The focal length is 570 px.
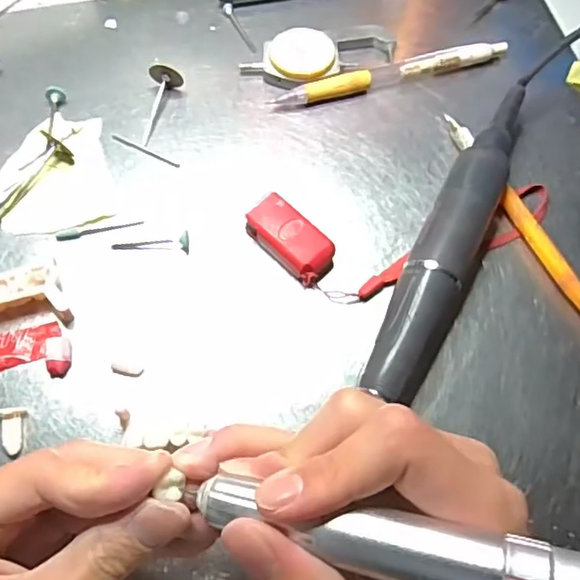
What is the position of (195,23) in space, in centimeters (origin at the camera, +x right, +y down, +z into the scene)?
(-6.0, -16.9, 35.7)

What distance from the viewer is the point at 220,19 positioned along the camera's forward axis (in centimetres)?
35.8

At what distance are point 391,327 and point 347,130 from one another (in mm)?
126

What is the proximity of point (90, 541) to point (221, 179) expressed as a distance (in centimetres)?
19.1

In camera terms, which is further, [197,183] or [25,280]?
[197,183]

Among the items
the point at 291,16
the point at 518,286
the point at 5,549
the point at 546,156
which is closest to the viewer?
the point at 5,549

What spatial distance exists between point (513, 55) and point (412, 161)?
0.103m

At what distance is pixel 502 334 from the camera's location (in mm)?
279

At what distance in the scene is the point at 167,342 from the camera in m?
0.267

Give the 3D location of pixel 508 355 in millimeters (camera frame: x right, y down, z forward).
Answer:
(100, 30, 275)

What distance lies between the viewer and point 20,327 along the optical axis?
0.861 ft

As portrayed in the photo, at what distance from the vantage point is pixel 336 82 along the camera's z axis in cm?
32.4

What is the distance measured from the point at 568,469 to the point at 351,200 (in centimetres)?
15.9

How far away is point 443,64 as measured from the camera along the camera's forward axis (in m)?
0.338

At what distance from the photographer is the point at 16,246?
0.279 m

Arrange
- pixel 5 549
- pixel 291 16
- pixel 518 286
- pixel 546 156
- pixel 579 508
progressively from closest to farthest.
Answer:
pixel 5 549, pixel 579 508, pixel 518 286, pixel 546 156, pixel 291 16

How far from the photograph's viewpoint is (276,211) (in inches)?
10.94

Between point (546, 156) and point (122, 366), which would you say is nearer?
point (122, 366)

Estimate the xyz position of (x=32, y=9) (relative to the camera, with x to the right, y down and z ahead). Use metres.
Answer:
(-0.168, -0.183, 0.358)

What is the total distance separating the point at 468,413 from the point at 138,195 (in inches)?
7.64

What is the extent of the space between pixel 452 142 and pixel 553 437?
0.160 metres

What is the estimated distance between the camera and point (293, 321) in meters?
0.278
